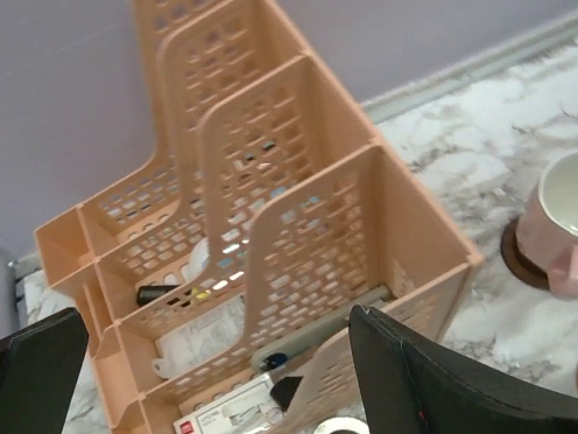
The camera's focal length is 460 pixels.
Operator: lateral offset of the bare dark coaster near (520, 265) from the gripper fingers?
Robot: Right: 0.287 m.
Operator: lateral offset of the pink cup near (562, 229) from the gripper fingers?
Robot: Right: 0.255 m.
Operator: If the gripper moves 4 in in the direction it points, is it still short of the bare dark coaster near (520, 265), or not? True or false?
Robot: True.
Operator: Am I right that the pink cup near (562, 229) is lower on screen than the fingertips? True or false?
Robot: False.
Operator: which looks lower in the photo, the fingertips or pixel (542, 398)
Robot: Pixel (542, 398).
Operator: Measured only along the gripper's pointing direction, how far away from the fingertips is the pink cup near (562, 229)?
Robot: 0.155 m.
